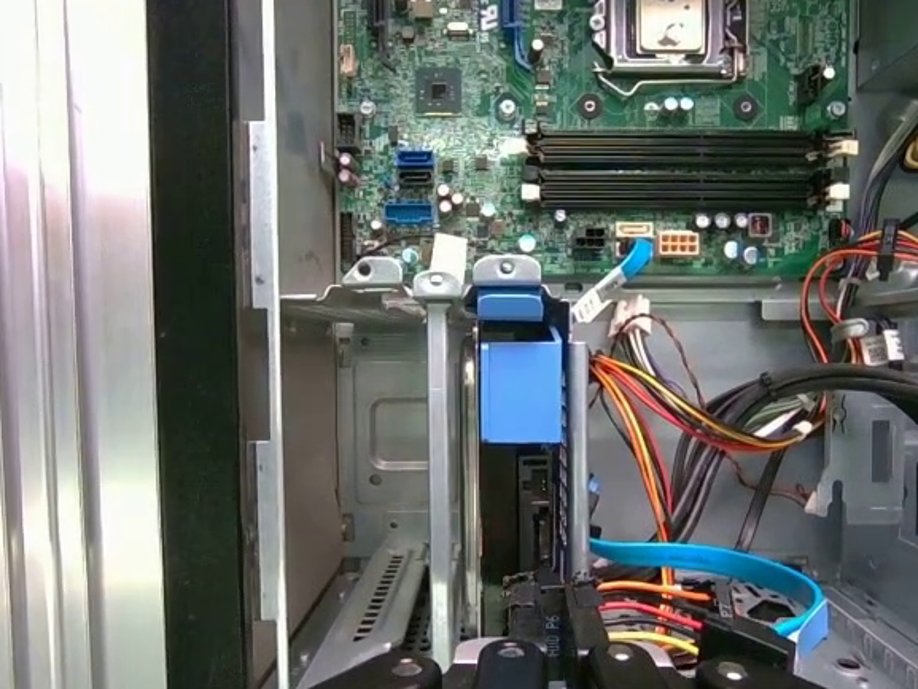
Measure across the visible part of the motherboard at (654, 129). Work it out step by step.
True size ≈ 24.5 cm
Endpoints: (334, 129), (845, 129)
Apparent size = 845 - 334 = 511 px
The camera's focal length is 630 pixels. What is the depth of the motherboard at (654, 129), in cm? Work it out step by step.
Distance from the camera = focal length * true size / apparent size = 630 * 24.5 / 511 = 30.2 cm
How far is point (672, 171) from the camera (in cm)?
29.9
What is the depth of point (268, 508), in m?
0.15
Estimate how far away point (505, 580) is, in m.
0.17
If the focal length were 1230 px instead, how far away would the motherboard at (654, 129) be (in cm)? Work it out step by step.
Distance from the camera = focal length * true size / apparent size = 1230 * 24.5 / 511 = 59.0 cm
